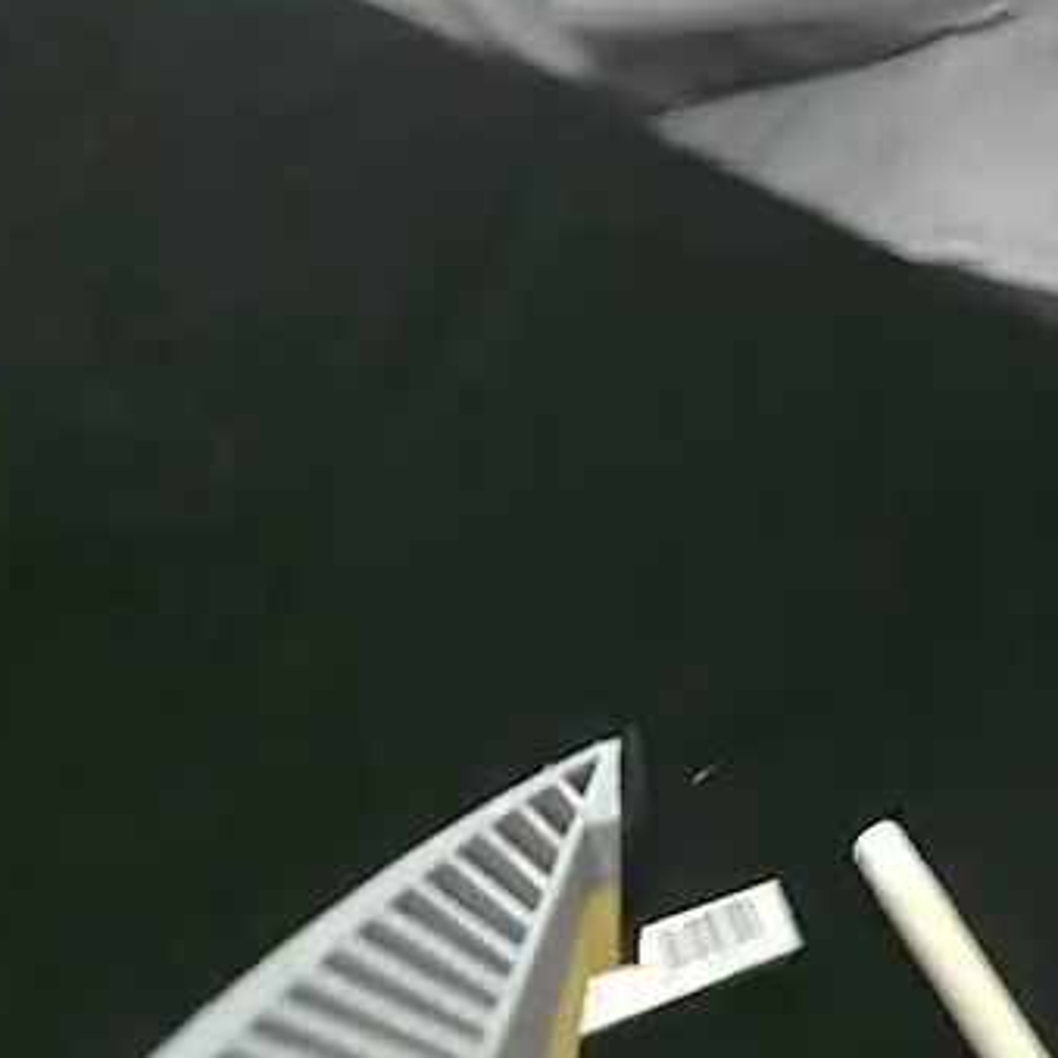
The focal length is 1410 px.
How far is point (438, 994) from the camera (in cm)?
9.0
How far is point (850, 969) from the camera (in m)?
0.330
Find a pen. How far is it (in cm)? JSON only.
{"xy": [965, 994], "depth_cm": 33.2}
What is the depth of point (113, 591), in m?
0.310
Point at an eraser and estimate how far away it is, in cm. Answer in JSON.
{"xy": [688, 944], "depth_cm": 31.8}
